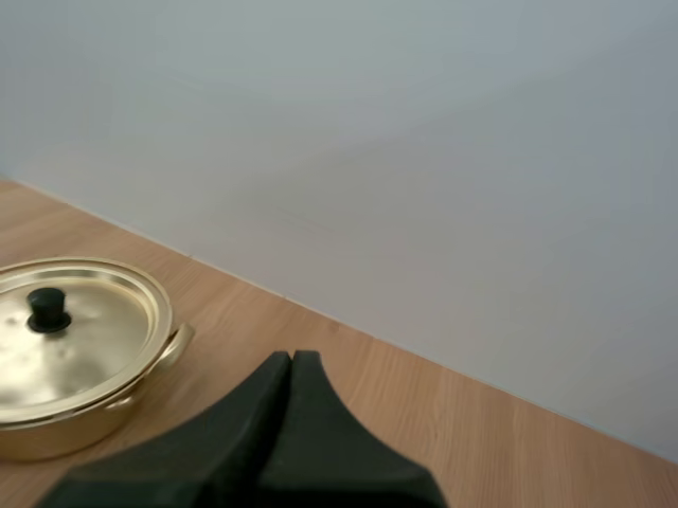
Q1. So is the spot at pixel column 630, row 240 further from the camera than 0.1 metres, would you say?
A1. yes

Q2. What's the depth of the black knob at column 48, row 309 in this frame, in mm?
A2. It's roughly 287 millimetres from the lens.

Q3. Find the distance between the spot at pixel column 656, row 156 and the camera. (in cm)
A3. That's 30.6 centimetres.

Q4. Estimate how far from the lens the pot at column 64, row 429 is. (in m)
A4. The camera is 0.266 metres from the pot at column 64, row 429.

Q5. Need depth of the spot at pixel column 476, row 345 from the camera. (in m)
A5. Around 0.437 metres.

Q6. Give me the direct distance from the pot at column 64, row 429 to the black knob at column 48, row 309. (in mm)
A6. Approximately 83 millimetres.

